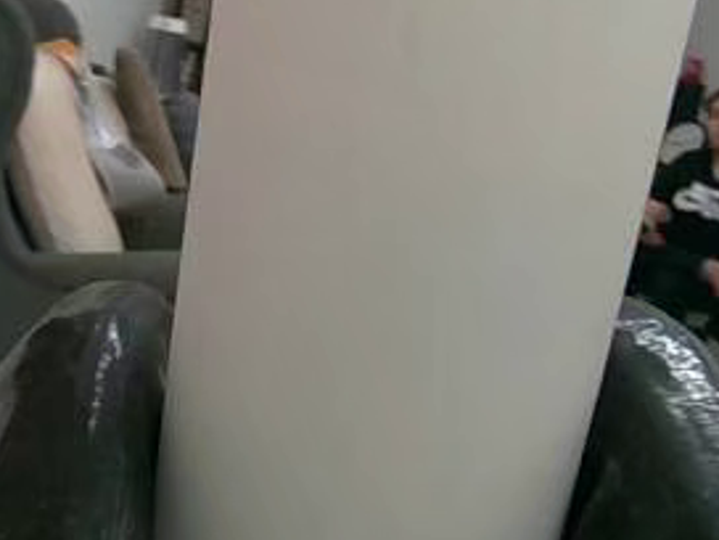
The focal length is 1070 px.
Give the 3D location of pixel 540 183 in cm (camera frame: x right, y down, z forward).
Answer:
(1.1, -0.5, 6.8)

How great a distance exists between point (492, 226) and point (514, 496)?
1.9 centimetres

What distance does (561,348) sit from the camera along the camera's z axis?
72 mm

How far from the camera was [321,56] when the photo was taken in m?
0.066

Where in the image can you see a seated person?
[707,231]

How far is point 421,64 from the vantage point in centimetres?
6.5

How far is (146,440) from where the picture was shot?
0.077m

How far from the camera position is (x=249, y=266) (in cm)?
7.1

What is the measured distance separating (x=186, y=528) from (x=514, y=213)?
0.032 meters

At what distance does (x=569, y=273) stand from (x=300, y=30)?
2.3 cm

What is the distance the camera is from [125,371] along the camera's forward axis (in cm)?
7.8

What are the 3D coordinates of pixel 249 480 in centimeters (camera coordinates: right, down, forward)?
(-0.8, 1.4, 7.3)

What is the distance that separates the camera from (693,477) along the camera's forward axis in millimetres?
68

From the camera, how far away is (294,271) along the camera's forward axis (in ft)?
0.226
